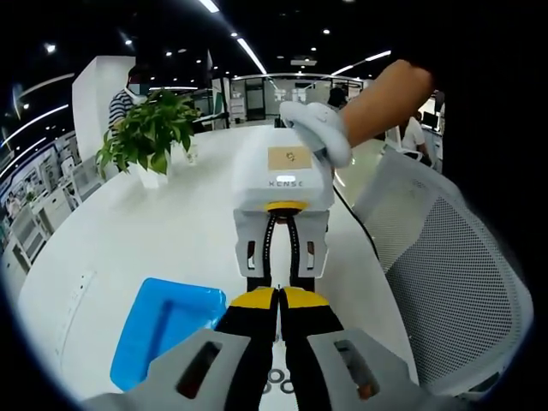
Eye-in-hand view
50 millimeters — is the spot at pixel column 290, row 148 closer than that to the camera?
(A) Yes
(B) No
B
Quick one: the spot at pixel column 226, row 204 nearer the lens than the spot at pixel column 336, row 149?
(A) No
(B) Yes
A
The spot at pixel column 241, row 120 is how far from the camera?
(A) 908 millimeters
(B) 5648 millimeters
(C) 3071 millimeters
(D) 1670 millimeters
B
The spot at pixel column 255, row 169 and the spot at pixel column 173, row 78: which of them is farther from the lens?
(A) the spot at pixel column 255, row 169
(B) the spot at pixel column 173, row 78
B
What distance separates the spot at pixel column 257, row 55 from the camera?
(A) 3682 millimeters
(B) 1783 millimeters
A
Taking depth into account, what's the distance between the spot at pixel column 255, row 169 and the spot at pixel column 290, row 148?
25 millimeters
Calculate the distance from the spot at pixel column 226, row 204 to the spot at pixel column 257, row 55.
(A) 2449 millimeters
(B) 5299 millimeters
B
